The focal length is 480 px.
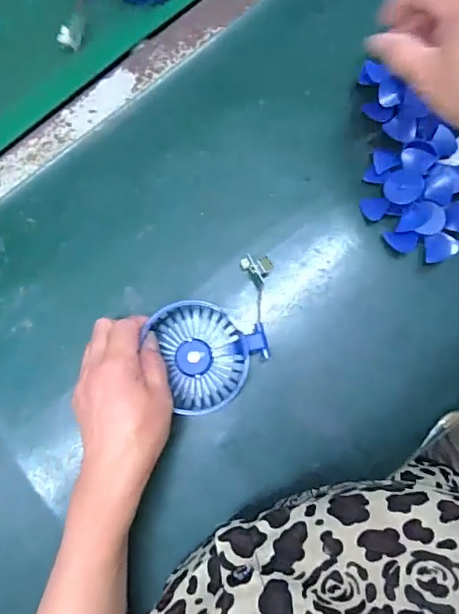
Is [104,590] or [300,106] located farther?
[300,106]

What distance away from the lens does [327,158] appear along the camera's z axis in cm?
43.4

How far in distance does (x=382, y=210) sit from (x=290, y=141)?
103 mm

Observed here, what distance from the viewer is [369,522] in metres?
0.275

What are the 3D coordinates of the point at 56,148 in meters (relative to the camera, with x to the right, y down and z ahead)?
(-0.162, -0.149, 0.443)

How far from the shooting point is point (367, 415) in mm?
417

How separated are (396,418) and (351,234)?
0.526 feet

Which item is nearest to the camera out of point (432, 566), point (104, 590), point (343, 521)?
point (432, 566)

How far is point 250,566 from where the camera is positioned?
29.3 cm

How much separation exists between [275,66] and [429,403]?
0.327 meters

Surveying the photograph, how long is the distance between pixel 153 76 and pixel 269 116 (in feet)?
0.379

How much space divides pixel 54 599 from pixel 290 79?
0.460 metres

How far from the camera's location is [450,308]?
42.6 cm

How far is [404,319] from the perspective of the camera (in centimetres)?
42.5

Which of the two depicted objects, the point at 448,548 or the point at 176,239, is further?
the point at 176,239

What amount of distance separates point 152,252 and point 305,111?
0.618ft

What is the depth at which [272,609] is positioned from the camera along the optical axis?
0.261 m

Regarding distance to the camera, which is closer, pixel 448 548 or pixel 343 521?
pixel 448 548

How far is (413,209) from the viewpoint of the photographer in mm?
410

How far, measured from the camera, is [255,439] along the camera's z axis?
0.414 meters

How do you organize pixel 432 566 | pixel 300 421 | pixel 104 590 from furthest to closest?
pixel 300 421
pixel 104 590
pixel 432 566

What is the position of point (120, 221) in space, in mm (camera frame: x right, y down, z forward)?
(-100, -79, 436)

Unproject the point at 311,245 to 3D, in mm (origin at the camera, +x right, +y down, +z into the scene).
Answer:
(72, -55, 428)
